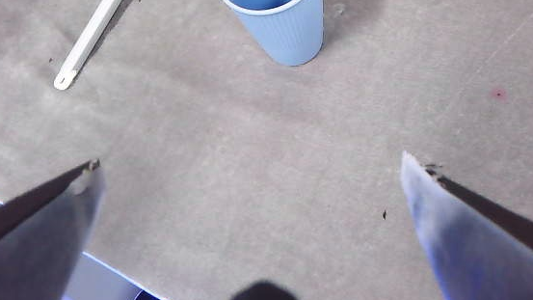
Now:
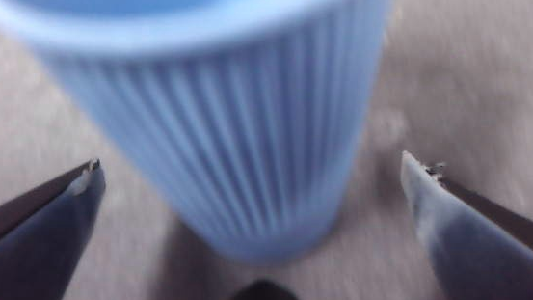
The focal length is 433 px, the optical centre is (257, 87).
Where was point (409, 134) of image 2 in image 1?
[345, 10]
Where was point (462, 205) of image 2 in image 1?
on the gripper
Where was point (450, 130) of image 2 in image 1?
[361, 5]
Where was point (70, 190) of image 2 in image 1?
on the gripper
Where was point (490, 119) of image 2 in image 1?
out of view
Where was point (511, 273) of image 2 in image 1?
on the gripper
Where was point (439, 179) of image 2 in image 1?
on the gripper
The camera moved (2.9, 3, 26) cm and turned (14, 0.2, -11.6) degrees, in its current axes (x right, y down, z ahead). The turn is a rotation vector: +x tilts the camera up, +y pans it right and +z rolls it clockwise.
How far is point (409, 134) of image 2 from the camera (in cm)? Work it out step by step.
Match in image 1: (345, 10)
Lens distortion: small
With the camera's turn undone = (345, 10) rotated by (-14, -0.2, 11.6) degrees = (346, 135)
Parallax in x = 346 - 409 = -63 px
Pixels from centre = 346 - 257 = 89 px
Depth = (focal length · move right - pixels from centre · move ahead) / parallax = (433 · 2.9 - 89 · 26) / (-63) = (1255.7 - 2314) / (-63) = -1058.3 / (-63) = 16.8 cm
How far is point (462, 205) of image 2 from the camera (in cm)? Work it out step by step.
Match in image 1: it moves with the camera, so can't triangulate
Estimated depth ≈ 10.4 cm
